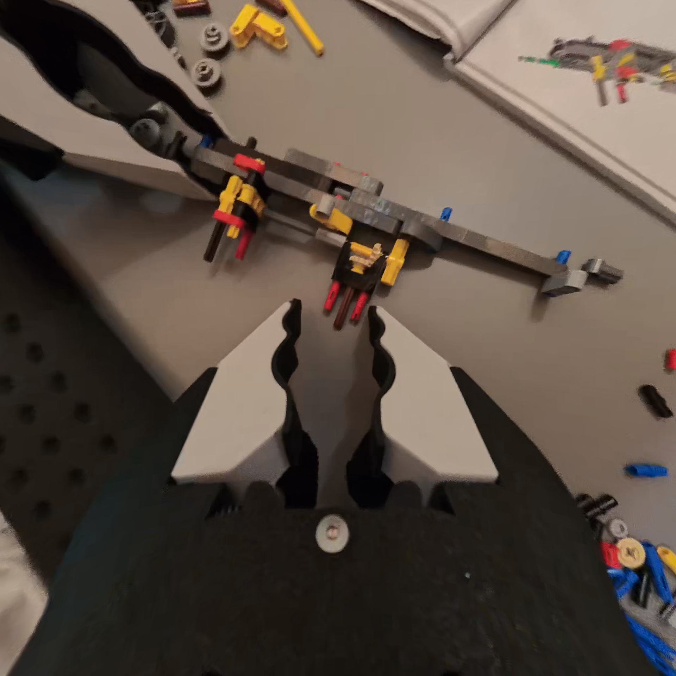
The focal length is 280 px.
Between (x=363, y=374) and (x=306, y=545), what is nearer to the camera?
(x=306, y=545)

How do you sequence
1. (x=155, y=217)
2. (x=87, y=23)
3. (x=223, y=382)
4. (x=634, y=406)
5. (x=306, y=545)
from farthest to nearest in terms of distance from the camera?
(x=155, y=217) → (x=634, y=406) → (x=87, y=23) → (x=223, y=382) → (x=306, y=545)

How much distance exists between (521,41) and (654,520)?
26.1 centimetres

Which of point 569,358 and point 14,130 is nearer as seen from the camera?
point 14,130

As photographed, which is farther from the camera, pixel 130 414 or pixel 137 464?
pixel 130 414

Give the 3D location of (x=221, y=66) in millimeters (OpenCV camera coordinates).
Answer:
(-74, -173, 180)

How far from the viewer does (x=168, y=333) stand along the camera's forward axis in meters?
0.17

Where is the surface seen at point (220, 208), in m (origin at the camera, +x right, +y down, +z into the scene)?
(-0.062, -0.069, 0.151)

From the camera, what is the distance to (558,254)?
5.83 inches

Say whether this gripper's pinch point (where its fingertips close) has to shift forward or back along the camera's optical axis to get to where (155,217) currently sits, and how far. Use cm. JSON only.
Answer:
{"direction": "forward", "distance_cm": 2.2}

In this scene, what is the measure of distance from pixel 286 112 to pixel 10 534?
295 millimetres

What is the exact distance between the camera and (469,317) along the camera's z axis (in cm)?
15.4

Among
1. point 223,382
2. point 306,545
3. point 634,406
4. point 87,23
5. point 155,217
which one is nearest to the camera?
point 306,545

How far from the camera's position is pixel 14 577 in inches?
6.11

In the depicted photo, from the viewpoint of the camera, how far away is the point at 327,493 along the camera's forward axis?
0.15 m

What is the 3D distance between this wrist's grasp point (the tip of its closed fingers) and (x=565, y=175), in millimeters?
146

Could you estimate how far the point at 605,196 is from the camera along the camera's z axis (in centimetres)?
15.3

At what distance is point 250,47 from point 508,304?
223 millimetres

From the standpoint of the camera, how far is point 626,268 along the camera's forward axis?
0.15 m

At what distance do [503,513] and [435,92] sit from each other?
211 mm

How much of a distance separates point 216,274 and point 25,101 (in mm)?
92

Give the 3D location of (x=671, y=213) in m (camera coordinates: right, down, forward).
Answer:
(0.172, -0.064, 0.146)

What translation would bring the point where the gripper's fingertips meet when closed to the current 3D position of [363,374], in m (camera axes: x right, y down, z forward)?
(0.015, 0.035, 0.004)

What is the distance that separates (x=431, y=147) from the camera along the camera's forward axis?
164 millimetres

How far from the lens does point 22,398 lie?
147 mm

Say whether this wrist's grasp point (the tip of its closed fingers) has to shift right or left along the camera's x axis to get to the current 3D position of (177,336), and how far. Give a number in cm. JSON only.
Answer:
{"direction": "left", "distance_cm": 9.3}

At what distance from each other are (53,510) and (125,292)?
0.12 m
